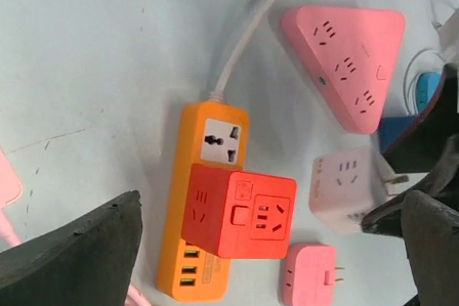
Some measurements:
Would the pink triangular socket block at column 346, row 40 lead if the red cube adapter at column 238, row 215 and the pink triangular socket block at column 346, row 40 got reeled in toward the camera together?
no
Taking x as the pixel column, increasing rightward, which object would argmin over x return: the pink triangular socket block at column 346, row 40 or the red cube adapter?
the red cube adapter
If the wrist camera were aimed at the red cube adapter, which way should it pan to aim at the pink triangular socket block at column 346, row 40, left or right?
right
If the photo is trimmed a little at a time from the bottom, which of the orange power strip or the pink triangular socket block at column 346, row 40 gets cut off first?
the orange power strip
